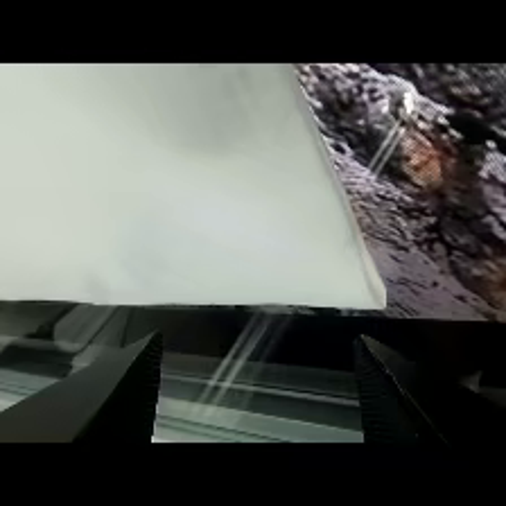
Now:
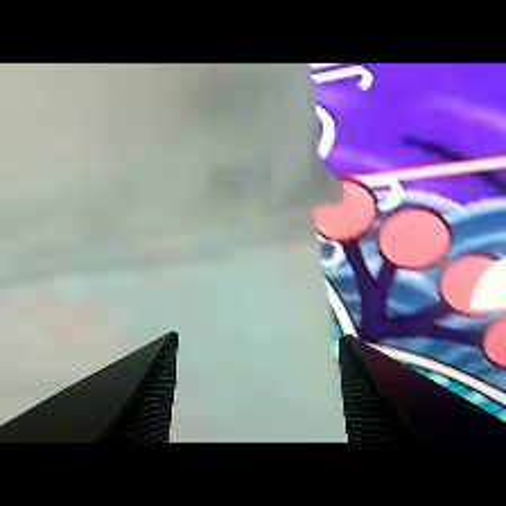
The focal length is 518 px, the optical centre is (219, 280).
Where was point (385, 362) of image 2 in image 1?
on the gripper
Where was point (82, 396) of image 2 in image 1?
on the gripper
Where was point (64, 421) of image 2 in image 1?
on the gripper
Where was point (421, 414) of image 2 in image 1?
on the gripper
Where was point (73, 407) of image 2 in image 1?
on the gripper
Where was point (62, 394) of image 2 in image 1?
on the gripper
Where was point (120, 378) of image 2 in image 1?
on the gripper
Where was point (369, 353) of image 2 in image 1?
on the gripper
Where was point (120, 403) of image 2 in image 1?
on the gripper
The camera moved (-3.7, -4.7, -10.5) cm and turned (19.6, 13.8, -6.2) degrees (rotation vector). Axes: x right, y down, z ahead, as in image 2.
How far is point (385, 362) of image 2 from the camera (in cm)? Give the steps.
Match in image 1: it moves with the camera, so can't triangulate
Depth by eye ≈ 15.0 cm
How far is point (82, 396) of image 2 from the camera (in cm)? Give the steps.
Match in image 1: it moves with the camera, so can't triangulate
Depth by eye ≈ 12.4 cm
